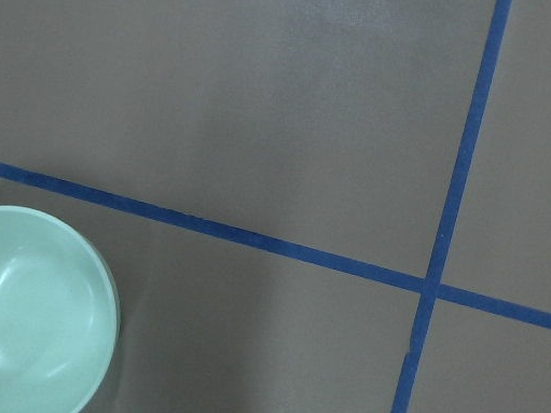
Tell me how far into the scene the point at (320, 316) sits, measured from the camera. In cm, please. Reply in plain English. Approximately 33.5cm.
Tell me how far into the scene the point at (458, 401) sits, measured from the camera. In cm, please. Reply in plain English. 33.3cm or so.
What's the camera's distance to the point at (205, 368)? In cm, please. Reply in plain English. Around 33.4cm.
